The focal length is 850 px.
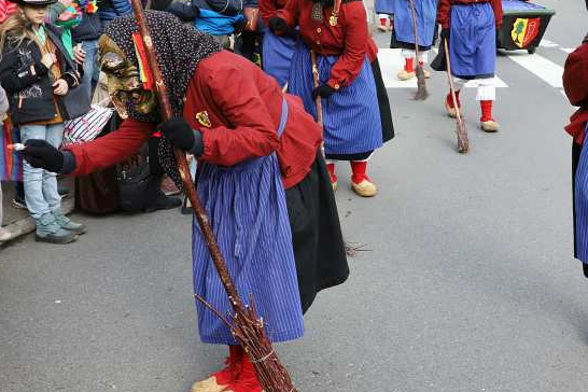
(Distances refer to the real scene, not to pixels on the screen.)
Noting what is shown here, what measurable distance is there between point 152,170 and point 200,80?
2.79 metres

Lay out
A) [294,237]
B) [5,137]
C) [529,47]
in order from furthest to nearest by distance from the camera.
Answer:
1. [529,47]
2. [5,137]
3. [294,237]

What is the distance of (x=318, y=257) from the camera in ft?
11.4

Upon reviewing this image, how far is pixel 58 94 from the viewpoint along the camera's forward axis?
543 cm

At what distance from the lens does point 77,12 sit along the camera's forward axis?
5.83 m

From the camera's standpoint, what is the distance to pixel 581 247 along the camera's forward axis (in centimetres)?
375

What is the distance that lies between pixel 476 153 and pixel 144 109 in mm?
4986

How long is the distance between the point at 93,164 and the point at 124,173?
290cm

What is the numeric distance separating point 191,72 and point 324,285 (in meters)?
1.11

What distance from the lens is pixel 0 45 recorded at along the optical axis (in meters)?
5.15

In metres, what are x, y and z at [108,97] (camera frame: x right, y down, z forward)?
(-0.70, -0.37, 3.25)

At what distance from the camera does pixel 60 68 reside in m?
5.46

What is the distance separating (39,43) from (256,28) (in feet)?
6.20

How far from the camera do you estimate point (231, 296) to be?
10.2 feet

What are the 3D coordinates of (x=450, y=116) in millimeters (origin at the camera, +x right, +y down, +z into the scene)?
(1709, -862, 9137)

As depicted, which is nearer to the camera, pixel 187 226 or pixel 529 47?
pixel 187 226

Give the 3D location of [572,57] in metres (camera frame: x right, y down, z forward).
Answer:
(1.21, -0.60, 3.61)

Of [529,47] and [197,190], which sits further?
[529,47]

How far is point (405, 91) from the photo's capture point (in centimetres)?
1082

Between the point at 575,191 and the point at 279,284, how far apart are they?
1487mm

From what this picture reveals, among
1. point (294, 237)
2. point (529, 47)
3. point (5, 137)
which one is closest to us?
point (294, 237)

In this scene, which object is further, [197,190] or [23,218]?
[23,218]

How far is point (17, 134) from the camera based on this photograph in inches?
223
